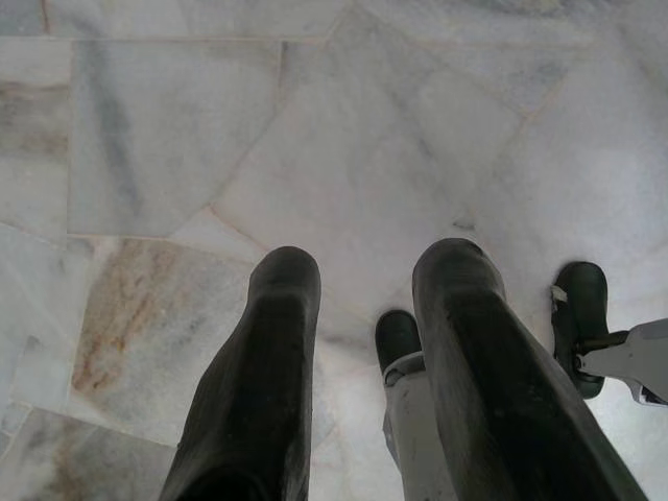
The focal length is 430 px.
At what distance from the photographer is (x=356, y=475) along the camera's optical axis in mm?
611

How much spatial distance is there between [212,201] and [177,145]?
99 millimetres

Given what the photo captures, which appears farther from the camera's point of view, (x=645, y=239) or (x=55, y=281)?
(x=55, y=281)

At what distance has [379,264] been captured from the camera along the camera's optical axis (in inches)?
23.74

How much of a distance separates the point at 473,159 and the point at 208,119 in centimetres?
38.7

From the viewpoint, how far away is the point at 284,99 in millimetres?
609

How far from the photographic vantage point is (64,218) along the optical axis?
63.4cm

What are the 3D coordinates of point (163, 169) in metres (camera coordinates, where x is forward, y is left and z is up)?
(0.624, 0.259, 0.119)

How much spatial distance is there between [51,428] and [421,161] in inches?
26.99

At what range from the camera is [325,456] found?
613 millimetres

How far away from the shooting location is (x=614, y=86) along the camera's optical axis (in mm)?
574

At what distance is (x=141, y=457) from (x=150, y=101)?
0.536 m

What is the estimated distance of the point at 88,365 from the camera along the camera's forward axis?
2.084 feet

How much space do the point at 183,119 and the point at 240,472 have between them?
63.0 centimetres

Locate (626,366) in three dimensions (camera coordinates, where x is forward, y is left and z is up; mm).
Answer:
(432, -300, -122)

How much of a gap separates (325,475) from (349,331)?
0.708 feet

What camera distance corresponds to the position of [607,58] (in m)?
0.574

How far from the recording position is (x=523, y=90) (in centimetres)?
58.2

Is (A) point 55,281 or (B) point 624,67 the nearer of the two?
(B) point 624,67

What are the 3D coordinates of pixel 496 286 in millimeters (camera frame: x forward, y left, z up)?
(87, -33, -8)
